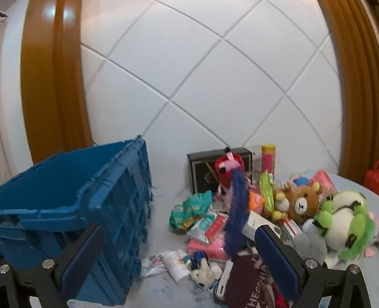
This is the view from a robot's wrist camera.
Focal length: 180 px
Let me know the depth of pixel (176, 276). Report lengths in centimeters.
35.1 cm from the camera.
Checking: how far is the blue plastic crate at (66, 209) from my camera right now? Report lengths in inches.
Approximately 7.4 in.
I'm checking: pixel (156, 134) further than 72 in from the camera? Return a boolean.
false
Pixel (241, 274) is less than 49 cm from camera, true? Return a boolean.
true
